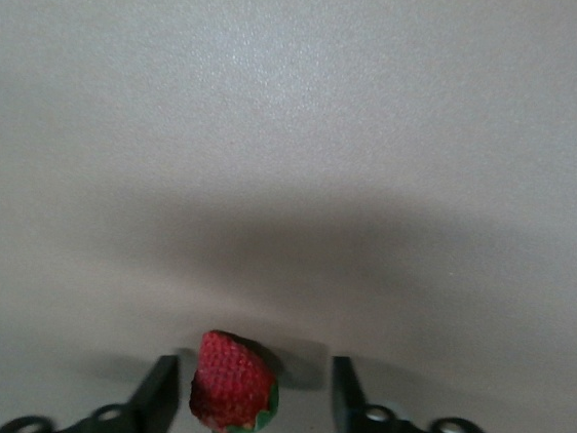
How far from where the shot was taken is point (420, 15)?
0.441 ft

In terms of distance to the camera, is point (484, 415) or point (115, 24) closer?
point (115, 24)

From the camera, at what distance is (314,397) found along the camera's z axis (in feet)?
0.521

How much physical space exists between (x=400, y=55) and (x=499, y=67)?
3.3 cm

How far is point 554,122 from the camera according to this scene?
13.9 centimetres

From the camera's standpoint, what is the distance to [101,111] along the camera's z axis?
142 mm

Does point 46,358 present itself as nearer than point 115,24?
No

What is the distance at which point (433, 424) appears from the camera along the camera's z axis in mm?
108

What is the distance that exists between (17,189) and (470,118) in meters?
0.168

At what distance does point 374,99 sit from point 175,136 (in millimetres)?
72

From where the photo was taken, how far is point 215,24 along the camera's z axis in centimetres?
13.6

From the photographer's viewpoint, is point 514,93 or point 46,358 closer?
point 514,93

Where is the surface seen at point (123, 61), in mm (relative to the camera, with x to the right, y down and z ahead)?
(-58, -55, 139)

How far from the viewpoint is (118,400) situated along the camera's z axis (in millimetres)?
161

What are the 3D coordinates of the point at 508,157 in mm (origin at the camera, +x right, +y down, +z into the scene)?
(77, -21, 141)

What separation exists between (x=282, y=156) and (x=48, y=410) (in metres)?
0.145

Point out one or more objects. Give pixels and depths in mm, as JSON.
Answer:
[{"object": "red strawberry", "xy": [236, 394], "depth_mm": 135}]

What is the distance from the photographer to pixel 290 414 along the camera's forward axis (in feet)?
0.526
